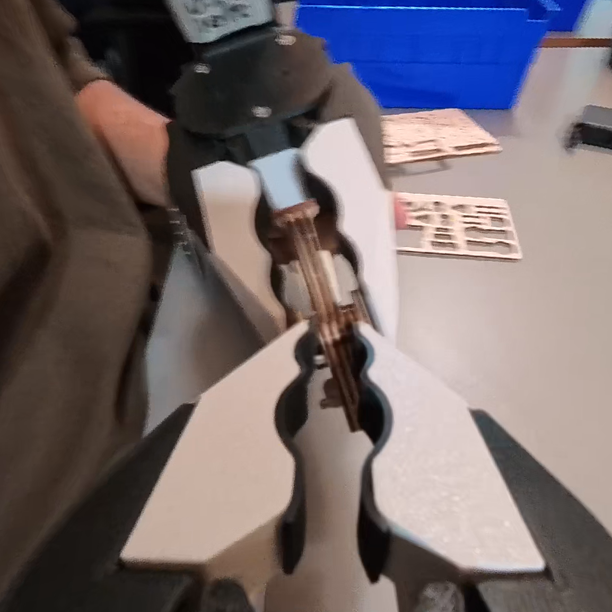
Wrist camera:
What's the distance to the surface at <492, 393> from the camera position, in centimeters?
25.2 cm

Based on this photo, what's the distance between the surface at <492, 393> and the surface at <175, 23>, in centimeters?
104.1 cm

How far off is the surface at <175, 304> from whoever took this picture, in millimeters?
324 mm

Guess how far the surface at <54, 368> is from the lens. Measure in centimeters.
22.1 cm

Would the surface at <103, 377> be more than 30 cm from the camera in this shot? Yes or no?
no

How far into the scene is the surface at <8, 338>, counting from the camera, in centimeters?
21.3 cm

